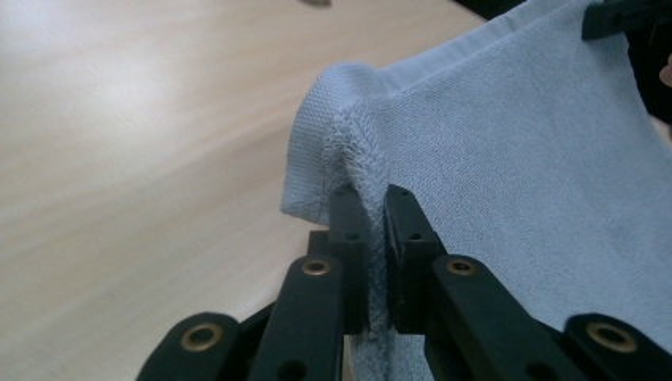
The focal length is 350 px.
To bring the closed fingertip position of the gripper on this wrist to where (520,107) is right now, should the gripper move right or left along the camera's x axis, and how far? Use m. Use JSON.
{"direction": "right", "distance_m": 0.102}

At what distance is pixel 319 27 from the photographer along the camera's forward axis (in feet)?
1.235

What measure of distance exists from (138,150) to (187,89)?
0.228 feet

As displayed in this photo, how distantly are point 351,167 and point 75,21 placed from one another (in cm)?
30.0

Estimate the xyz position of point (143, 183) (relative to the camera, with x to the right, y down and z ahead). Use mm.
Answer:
(-113, -4, 200)

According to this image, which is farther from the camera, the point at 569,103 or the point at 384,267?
the point at 569,103

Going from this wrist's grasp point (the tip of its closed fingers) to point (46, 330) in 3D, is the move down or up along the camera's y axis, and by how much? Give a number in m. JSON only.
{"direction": "down", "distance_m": 0.052}

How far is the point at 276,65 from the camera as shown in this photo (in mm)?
309

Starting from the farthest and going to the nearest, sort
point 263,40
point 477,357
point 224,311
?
point 263,40 > point 224,311 > point 477,357

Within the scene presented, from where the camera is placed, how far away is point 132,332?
5.99 inches

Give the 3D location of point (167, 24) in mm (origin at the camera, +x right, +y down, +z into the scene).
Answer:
(-151, -148, 305)

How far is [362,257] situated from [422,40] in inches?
16.51

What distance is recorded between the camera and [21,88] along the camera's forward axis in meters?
0.219

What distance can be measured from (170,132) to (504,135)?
0.691 ft

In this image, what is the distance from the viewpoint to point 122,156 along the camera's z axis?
0.207m

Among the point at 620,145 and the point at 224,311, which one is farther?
the point at 620,145

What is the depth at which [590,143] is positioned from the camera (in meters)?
0.237

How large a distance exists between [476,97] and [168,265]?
0.612ft

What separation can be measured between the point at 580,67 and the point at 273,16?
28.7 cm

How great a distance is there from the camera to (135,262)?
0.171 metres

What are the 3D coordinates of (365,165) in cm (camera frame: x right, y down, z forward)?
(0.9, -0.8, 10.6)

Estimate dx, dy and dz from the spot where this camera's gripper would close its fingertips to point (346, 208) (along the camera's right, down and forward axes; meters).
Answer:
(-0.007, -0.003, -0.020)

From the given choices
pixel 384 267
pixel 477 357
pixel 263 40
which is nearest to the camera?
pixel 477 357

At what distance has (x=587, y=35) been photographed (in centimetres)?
24.3

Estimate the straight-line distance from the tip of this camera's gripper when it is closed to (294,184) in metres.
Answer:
0.035

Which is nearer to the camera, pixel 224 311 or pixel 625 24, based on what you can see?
pixel 224 311

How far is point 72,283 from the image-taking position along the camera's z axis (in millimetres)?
158
